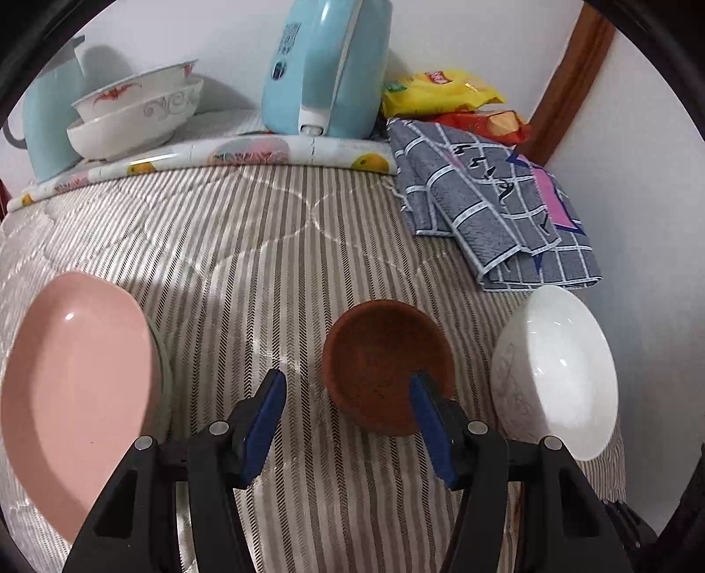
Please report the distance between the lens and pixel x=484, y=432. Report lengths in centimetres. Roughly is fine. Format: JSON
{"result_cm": 7}
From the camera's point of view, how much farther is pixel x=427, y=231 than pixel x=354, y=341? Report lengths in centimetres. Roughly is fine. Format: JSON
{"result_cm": 7}
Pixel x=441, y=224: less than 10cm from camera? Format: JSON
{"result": false}
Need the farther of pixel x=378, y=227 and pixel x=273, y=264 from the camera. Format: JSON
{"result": "pixel x=378, y=227"}
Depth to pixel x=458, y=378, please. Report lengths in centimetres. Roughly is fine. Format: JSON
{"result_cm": 17}
